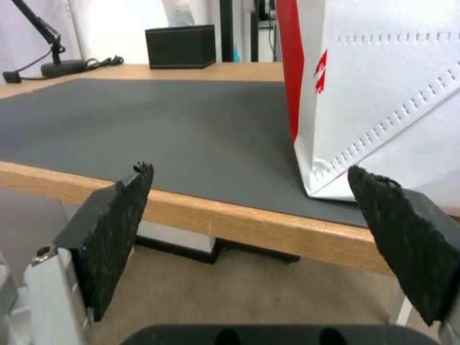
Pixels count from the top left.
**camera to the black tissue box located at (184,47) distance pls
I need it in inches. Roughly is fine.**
29

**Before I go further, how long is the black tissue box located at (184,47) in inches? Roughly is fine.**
9

